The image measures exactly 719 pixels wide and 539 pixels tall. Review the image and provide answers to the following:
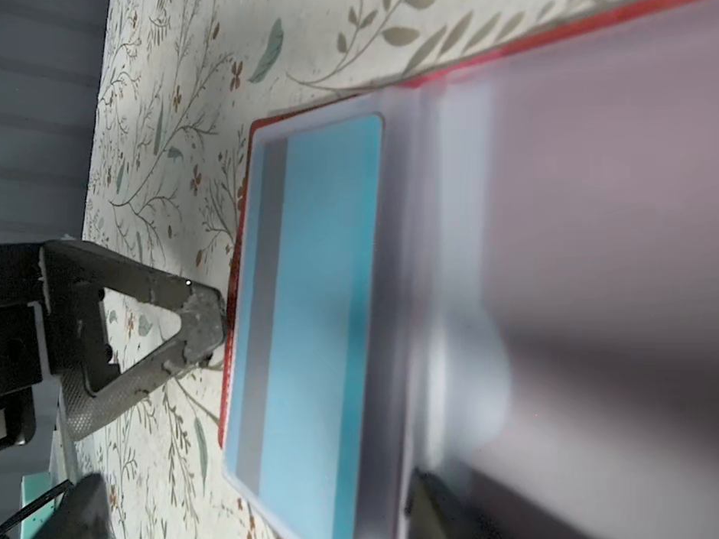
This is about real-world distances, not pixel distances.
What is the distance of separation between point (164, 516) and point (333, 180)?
0.642 ft

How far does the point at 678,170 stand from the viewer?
7.2cm

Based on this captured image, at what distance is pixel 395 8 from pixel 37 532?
0.394ft

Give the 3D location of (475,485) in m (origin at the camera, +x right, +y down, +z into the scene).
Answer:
(0.018, 0.033, 0.094)

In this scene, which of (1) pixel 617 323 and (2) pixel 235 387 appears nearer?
(1) pixel 617 323

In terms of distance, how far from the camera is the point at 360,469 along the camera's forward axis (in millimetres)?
105

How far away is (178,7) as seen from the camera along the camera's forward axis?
10.64 inches

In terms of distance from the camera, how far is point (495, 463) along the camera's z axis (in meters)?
0.091

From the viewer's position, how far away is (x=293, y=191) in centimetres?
12.7

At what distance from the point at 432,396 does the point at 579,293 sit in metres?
0.033

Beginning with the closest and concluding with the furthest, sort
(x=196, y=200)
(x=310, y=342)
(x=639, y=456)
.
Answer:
(x=639, y=456) → (x=310, y=342) → (x=196, y=200)

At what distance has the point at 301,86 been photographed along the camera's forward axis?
0.506 ft

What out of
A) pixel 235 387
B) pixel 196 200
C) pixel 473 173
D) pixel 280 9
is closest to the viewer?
pixel 473 173

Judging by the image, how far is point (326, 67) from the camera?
0.144m

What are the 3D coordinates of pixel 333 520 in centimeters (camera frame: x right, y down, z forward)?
(-0.6, 4.6, 10.9)

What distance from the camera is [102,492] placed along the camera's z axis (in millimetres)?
88

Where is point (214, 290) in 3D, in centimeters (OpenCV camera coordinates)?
(-4.4, 0.6, 15.0)

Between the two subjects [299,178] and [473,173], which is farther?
[299,178]

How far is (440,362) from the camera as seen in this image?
0.101 metres

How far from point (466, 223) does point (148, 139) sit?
0.273 m

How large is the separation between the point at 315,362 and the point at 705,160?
7.6cm

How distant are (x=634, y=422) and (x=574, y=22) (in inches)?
2.20

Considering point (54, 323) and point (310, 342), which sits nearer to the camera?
point (310, 342)
